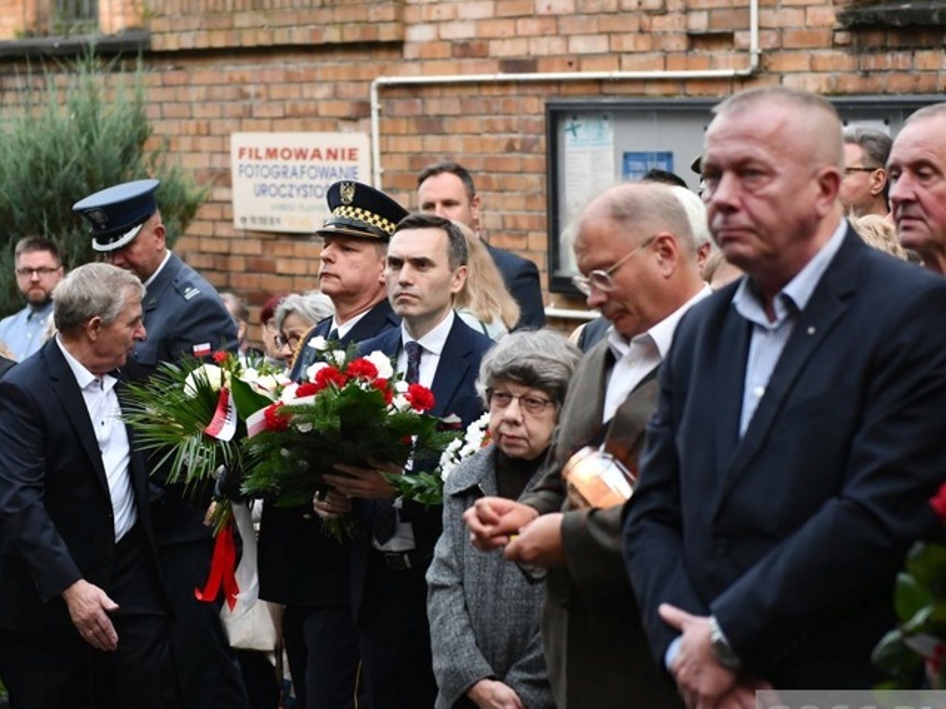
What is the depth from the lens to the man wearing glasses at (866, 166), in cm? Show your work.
Opposite edges: (866, 125), (862, 216)
Actual span across the line of sight ≈ 32.5 cm
Span in the image = √((866 − 862)² + (216 − 125)²) = 91 px
Focal length ≈ 1860 px
Depth = focal length × actual span ÷ span in the image = 1860 × 32.5 ÷ 91 = 664.3 cm
